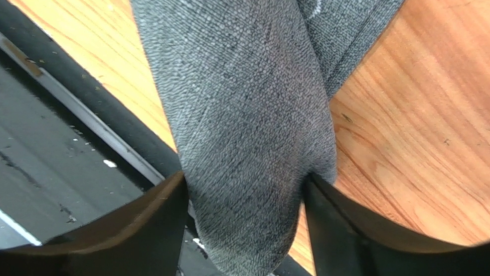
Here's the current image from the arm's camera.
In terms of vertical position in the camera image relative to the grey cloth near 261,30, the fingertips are further down.
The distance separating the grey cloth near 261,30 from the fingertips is 7.1 cm.
